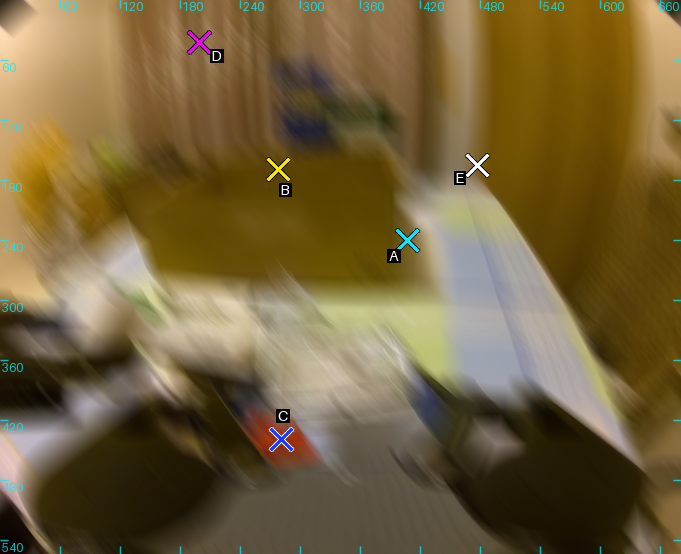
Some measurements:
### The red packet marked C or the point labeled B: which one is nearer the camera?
the red packet marked C

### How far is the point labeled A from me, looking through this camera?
0.471 m

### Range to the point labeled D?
1.170 m

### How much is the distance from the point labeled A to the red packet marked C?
0.354 m

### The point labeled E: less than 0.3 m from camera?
nope

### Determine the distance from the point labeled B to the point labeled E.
0.470 m

